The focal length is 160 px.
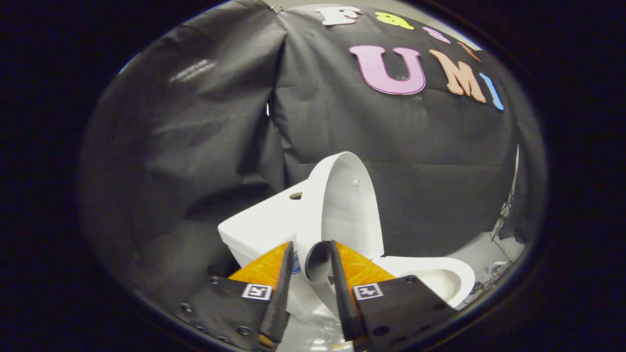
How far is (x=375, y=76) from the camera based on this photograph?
47.1 centimetres

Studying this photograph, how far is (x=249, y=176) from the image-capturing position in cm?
42.9

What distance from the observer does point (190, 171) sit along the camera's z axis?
10.84 inches

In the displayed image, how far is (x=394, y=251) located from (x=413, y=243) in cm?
10.8

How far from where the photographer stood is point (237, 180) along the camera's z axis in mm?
387

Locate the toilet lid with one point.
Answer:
[349,205]

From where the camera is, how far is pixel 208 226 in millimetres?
287

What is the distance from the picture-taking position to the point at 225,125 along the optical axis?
1.197 feet

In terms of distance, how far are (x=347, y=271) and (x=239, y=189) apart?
378 millimetres

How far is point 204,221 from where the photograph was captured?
0.28m

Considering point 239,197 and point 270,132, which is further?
point 270,132

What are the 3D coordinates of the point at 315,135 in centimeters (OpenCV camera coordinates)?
(-0.7, -21.7, 61.8)

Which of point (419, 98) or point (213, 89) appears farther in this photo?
point (419, 98)

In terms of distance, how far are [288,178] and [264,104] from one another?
14.19 inches

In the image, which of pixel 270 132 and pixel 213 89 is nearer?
pixel 213 89

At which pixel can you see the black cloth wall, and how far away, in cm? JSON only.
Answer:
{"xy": [195, 146], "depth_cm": 29.3}

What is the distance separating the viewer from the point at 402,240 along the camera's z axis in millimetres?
654

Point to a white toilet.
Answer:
(274, 230)

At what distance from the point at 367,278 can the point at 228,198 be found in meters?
0.37

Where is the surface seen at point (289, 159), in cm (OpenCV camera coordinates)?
(-11.5, -11.1, 65.2)
